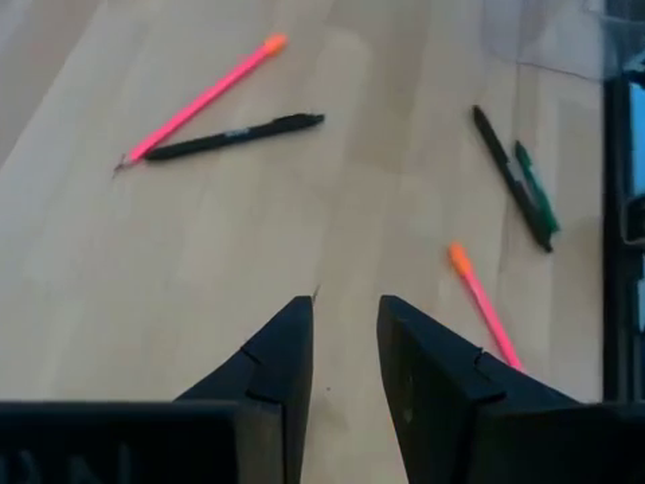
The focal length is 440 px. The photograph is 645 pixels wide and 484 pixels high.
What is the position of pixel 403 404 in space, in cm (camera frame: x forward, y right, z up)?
(8.4, 1.6, -3.1)

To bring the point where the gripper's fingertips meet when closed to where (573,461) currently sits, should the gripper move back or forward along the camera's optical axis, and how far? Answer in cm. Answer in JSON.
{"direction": "back", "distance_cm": 7.1}

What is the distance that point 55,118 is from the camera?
12.65 inches

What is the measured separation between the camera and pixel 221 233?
31.7 centimetres

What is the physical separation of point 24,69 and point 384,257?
0.317m

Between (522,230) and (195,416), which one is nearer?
(195,416)

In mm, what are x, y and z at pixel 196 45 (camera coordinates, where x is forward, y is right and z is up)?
(370, -108, 169)

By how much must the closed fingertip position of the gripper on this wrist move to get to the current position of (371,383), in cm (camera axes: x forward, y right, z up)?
(19.2, 2.8, -7.8)

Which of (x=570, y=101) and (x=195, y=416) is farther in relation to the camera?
(x=570, y=101)

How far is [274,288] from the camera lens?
1.021 ft

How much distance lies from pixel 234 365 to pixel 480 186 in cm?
35.0

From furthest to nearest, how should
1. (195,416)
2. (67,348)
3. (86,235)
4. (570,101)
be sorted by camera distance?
(570,101)
(86,235)
(67,348)
(195,416)

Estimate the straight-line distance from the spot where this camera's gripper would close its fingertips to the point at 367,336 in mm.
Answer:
211

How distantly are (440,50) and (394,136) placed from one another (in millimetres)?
117

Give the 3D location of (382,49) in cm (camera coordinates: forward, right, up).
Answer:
(41.0, 5.5, 18.0)

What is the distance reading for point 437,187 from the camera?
36.9 cm

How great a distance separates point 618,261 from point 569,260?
4.2cm

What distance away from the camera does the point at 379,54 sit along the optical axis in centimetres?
40.8

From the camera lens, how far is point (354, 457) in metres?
0.283

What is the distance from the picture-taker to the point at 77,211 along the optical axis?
0.987 feet

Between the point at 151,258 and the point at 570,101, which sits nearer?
the point at 151,258

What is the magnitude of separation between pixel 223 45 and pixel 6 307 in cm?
26.6

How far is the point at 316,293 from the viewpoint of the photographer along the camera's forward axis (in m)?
0.316

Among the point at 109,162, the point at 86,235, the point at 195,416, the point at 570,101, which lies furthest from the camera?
the point at 570,101

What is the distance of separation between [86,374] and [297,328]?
243mm

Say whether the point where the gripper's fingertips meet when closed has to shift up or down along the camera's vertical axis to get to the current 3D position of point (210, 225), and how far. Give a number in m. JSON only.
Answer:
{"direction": "up", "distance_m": 0.032}

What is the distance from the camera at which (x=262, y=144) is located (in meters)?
0.350
